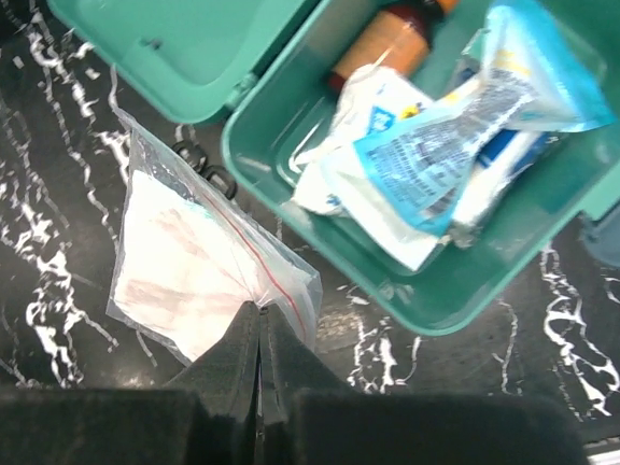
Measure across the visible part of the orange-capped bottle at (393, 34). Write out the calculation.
Real size ≈ 4.1 cm
Edge pixels: (373, 18), (423, 59)
Size in the image = sqrt((423 - 373)^2 + (59 - 18)^2) = 65 px
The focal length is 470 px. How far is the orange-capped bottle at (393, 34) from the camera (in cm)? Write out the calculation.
Distance from the camera = focal length * real size / size in the image = 470 * 4.1 / 65 = 29.6 cm
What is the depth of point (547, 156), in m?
0.287
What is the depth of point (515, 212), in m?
0.276
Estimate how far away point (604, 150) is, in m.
0.231
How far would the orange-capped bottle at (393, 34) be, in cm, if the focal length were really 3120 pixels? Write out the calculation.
Distance from the camera = focal length * real size / size in the image = 3120 * 4.1 / 65 = 196.8 cm
